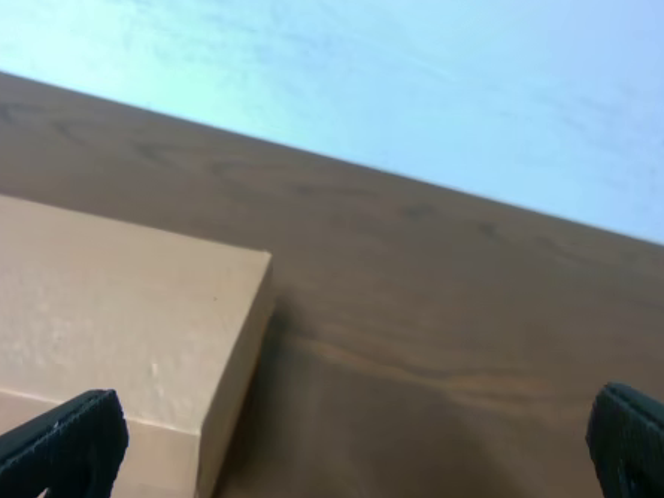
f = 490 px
**Question:** In this image, is the spot at pixel (x=487, y=468) over 400 millimeters away from the camera?
**Answer:** Nope.

**Question:** Which one is closer up, the spot at pixel (x=205, y=363) or the spot at pixel (x=631, y=193)?
**Answer:** The spot at pixel (x=205, y=363).

**Question:** From the camera's point of view, which is nearer: the spot at pixel (x=300, y=494) or the spot at pixel (x=224, y=121)?
**Answer:** The spot at pixel (x=300, y=494).

**Question:** Work out how far the spot at pixel (x=645, y=202) is from the camera's viewpoint.
**Answer:** 605 millimeters.

**Question:** In the actual world, the spot at pixel (x=631, y=193) is how far from the spot at pixel (x=72, y=90)?
**Answer:** 773 millimeters.

**Question:** How far away from the viewer does the spot at pixel (x=72, y=90) sit?
**Answer:** 694 millimeters.

**Question:** what's the real distance the spot at pixel (x=205, y=363) to the spot at pixel (x=645, y=202)
**Answer:** 607 millimeters.

